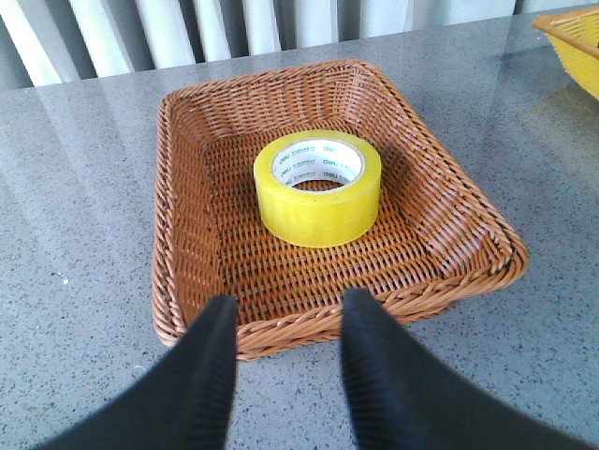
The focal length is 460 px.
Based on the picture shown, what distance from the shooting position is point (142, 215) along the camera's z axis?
0.453 meters

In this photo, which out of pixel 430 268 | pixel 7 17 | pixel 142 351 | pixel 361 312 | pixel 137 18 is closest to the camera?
pixel 361 312

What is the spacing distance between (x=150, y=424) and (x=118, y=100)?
2.115 ft

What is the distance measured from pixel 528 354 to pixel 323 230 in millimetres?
169

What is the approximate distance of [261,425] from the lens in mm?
294

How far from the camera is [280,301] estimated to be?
34.6 cm

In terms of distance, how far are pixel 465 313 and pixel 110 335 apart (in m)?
0.268

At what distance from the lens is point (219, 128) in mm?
525

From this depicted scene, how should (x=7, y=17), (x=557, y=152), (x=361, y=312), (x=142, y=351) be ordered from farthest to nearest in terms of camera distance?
(x=7, y=17) > (x=557, y=152) > (x=142, y=351) > (x=361, y=312)

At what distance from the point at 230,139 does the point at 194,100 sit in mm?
57

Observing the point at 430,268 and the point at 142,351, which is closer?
the point at 142,351

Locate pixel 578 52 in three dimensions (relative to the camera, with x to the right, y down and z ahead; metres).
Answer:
(0.314, -0.171, 0.522)

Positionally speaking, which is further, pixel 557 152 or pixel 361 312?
pixel 557 152

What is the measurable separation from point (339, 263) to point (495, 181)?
196mm

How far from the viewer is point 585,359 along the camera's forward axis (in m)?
0.312

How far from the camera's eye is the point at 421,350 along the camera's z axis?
80mm

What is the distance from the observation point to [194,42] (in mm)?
716

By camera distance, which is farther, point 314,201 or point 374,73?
point 374,73

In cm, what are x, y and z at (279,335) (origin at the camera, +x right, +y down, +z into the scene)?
(-1.2, 7.4, 26.2)

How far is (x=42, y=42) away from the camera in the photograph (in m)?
0.649

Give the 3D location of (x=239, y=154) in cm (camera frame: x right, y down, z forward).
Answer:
(-6.6, -5.4, 49.9)

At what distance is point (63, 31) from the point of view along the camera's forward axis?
670mm

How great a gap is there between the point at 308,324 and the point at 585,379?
190 millimetres
